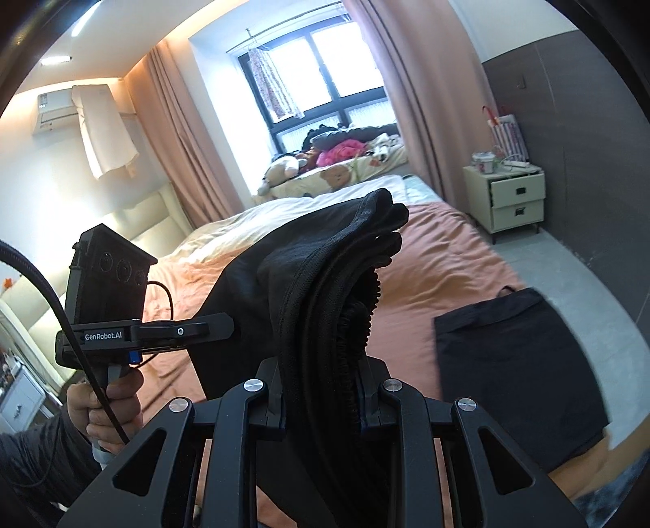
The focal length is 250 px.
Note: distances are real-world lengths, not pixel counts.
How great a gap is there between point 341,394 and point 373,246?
2.16 inches

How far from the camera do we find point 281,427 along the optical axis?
6.3 cm

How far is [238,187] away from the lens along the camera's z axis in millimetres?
1772

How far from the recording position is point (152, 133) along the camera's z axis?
4.516ft

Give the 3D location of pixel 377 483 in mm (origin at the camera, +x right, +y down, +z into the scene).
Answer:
(22, 89, 80)

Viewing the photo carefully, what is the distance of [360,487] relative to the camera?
0.077 m

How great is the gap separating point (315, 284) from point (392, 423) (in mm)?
50

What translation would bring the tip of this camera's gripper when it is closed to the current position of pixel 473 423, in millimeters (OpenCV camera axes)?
(41, 6, -75)

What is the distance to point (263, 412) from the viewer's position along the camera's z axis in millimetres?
69

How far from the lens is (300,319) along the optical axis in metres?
0.081

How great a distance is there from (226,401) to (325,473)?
0.157 ft

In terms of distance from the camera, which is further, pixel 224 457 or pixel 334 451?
pixel 334 451

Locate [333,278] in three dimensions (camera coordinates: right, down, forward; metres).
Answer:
(0.003, 0.002, 0.087)

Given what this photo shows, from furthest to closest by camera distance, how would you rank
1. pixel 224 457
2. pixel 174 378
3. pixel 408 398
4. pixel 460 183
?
pixel 460 183, pixel 174 378, pixel 408 398, pixel 224 457

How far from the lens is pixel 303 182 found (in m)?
1.728

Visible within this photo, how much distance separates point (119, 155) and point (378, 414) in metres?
1.947

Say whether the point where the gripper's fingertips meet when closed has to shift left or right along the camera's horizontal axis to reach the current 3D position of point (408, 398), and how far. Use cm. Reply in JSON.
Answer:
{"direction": "right", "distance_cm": 2.4}

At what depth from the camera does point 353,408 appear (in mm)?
73

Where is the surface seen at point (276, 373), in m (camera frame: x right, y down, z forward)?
(-0.017, 0.035, 0.085)

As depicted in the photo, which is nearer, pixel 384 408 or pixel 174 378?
pixel 384 408

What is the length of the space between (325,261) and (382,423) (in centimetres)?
5.5

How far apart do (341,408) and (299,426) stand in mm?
16

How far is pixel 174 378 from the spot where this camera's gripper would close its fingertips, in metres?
0.495

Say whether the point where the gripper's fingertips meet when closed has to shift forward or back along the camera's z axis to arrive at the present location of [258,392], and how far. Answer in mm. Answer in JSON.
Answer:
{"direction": "back", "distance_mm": 56}

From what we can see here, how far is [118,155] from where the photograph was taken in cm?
115.8

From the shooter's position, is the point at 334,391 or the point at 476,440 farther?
the point at 334,391

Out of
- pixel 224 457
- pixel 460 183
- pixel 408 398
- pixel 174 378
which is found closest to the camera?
pixel 224 457
